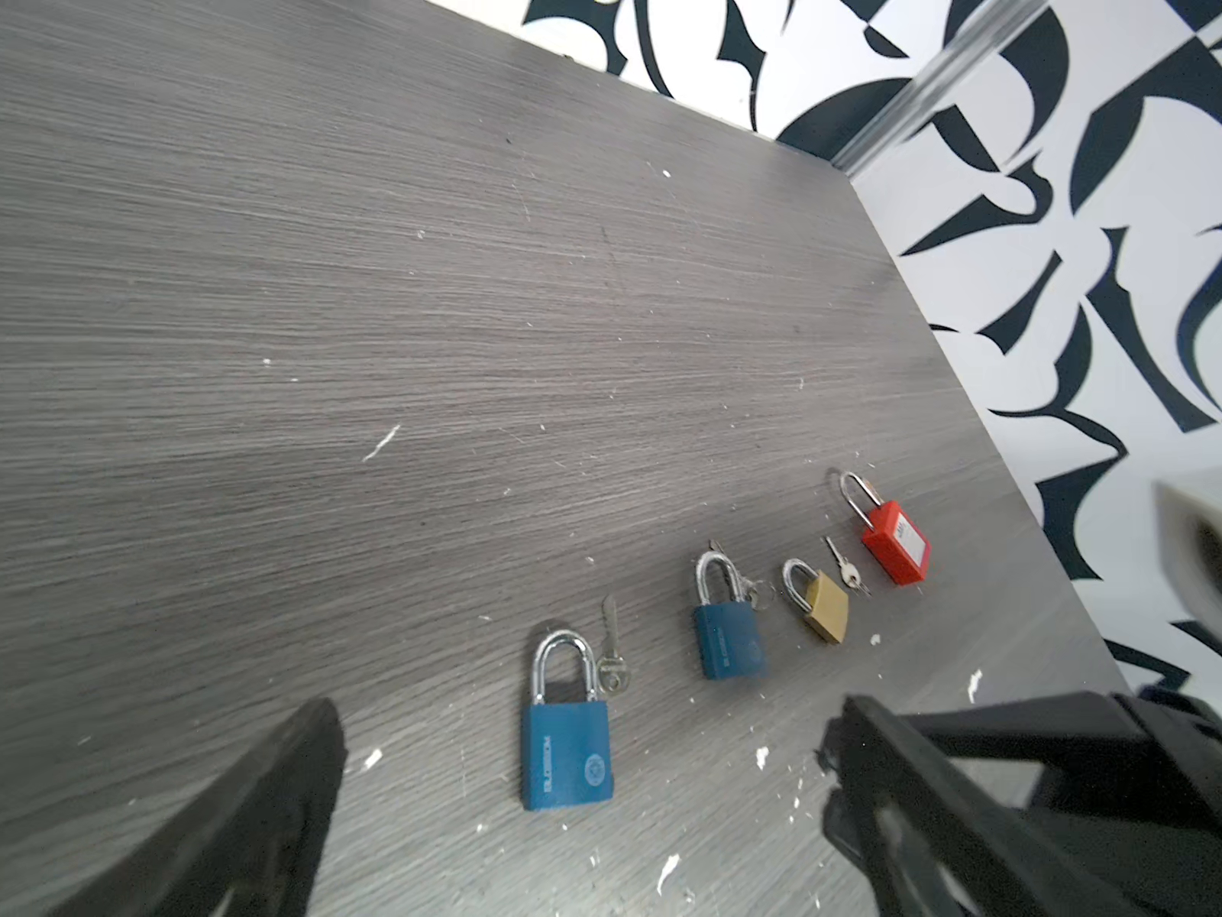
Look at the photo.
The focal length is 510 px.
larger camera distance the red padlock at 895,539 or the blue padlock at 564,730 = the red padlock
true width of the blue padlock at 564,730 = 0.037 metres
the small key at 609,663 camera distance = 0.245 metres
